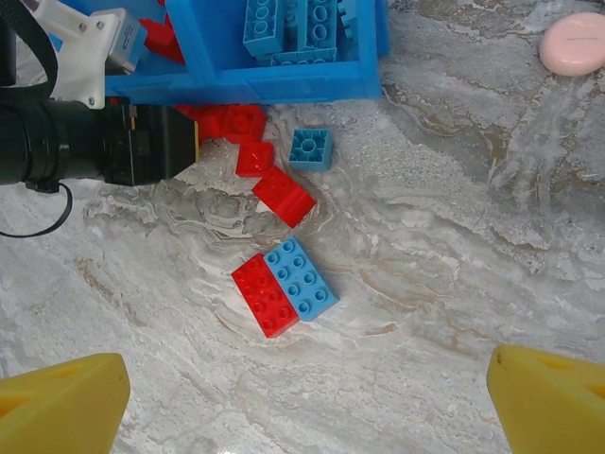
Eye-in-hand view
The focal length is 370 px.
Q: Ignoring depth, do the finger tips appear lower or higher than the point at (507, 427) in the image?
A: Higher.
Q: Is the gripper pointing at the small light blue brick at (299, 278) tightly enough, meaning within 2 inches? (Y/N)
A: N.
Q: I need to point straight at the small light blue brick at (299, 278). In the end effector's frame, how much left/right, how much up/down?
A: Left 0.4 centimeters, down 9.1 centimeters.
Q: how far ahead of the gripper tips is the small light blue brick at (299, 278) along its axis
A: 18.0 centimeters.
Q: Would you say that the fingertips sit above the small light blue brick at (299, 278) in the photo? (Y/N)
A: N.
